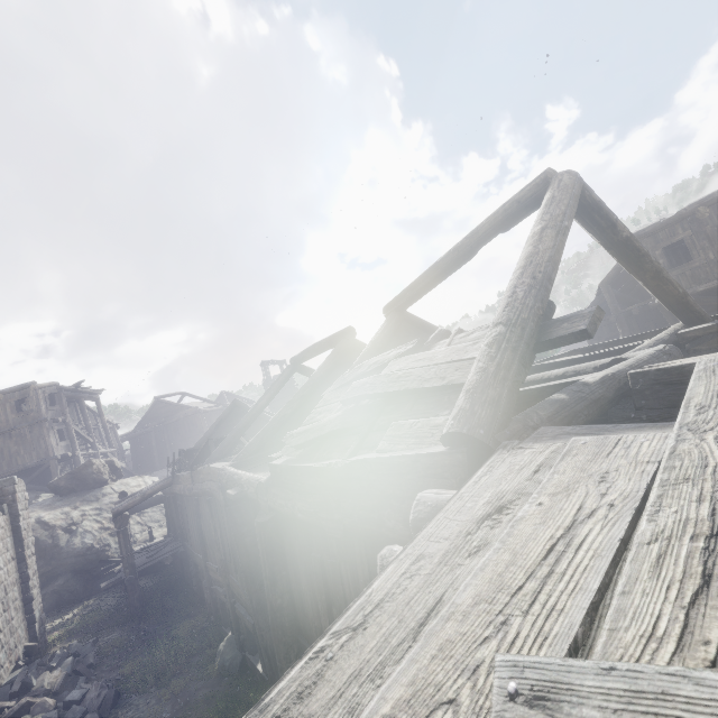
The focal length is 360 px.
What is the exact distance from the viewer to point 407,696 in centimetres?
108

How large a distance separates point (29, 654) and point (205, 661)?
7.39 m

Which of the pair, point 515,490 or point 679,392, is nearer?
point 515,490

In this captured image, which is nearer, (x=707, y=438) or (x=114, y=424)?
(x=707, y=438)

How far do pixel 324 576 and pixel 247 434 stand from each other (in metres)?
19.1

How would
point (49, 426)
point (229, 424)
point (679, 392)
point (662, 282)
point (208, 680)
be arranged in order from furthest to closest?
point (49, 426)
point (229, 424)
point (208, 680)
point (662, 282)
point (679, 392)

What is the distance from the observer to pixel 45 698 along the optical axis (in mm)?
8922

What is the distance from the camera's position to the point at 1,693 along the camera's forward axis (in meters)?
9.58

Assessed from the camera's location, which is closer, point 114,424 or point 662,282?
point 662,282

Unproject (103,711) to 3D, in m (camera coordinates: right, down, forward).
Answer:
(-6.19, 8.56, 8.71)

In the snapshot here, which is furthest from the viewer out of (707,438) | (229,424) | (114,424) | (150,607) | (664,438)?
(114,424)

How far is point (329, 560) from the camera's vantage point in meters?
4.68

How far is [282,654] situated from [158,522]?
22.4m

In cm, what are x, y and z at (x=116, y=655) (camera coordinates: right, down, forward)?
(-787, 962, 1163)

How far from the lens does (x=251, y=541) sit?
26.3ft

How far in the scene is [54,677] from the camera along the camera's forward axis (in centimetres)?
1039

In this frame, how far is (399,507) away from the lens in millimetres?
3281

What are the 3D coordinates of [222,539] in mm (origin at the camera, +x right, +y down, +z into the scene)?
(-3643, 4812, 9594)

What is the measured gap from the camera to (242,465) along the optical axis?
8711 mm

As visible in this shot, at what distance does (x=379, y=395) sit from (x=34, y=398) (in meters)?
32.1

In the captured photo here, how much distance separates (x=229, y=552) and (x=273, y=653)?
2.56 meters

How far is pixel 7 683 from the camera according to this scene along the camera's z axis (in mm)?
9906

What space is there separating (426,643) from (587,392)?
324cm
